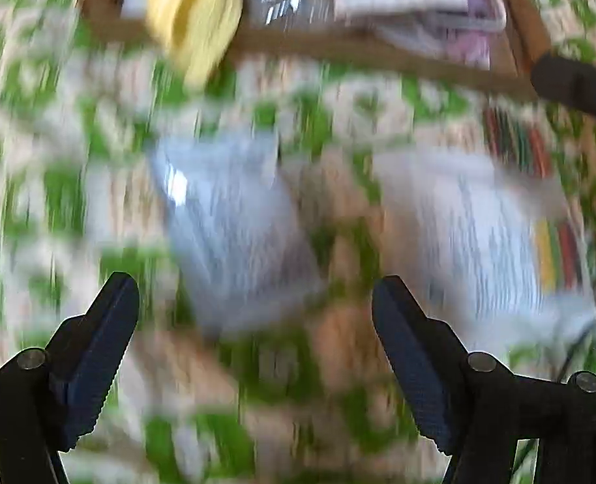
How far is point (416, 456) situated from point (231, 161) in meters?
0.167

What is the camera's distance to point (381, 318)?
0.112 metres

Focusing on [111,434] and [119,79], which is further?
[119,79]

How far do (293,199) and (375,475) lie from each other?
139mm

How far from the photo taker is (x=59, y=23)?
0.573 ft

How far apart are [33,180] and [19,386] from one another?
0.392ft

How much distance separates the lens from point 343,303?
0.186m

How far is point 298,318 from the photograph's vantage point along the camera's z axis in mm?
181

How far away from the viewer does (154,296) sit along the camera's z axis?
161 mm

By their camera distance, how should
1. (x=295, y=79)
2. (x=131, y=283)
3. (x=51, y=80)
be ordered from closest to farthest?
1. (x=131, y=283)
2. (x=51, y=80)
3. (x=295, y=79)

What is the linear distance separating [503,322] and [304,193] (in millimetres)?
124

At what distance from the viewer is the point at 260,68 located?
0.205m

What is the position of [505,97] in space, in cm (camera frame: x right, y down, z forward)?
(14.7, -9.3, 23.9)

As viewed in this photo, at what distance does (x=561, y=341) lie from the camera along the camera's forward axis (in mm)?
188

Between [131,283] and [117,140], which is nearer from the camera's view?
[131,283]

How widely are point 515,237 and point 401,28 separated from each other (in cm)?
14.1

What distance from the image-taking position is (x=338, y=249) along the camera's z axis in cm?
19.2

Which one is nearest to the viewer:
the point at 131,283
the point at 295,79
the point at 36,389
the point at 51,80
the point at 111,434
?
the point at 36,389

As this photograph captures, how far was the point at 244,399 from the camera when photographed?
158mm

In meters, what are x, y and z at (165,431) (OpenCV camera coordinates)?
(-0.051, 0.080, 0.146)

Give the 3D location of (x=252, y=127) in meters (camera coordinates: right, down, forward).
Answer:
(-0.022, -0.057, 0.194)

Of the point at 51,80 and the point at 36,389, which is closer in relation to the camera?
the point at 36,389

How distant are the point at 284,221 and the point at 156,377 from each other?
0.288ft
